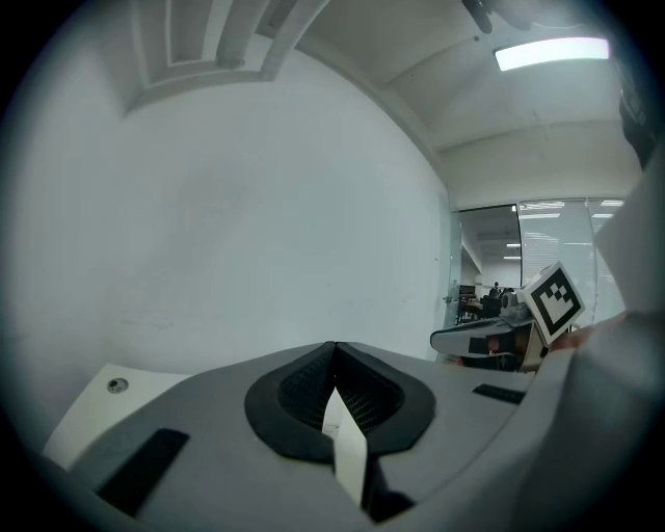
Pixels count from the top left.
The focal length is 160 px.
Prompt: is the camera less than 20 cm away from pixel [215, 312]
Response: No

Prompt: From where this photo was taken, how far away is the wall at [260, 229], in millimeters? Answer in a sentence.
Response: The wall at [260, 229] appears at a camera distance of 524 mm.

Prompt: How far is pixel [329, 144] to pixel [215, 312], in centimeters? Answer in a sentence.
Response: Pixel [329, 144] and pixel [215, 312] are 89.4 cm apart.

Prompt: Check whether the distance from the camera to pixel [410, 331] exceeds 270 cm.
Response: No

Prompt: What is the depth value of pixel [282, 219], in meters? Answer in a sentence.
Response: The distance between the lens and pixel [282, 219] is 0.570 m.

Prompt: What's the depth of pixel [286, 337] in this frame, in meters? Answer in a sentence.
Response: Pixel [286, 337] sits 0.581 m from the camera.

